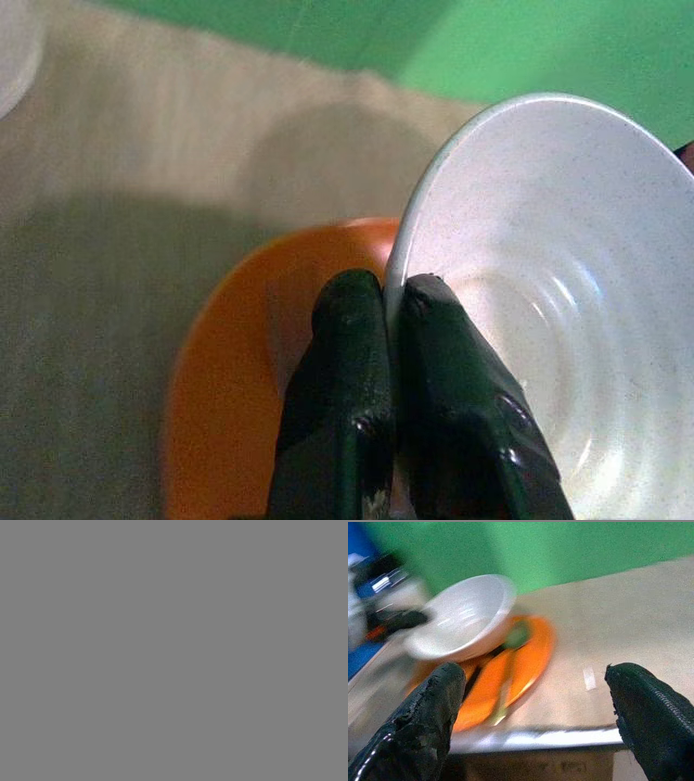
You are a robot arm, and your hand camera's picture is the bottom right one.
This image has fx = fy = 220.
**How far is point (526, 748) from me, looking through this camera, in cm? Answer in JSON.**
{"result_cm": 21.2}

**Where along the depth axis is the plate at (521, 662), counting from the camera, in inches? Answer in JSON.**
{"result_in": 11.3}

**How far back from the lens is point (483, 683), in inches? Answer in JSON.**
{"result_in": 11.1}

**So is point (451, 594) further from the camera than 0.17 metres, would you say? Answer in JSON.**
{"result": true}

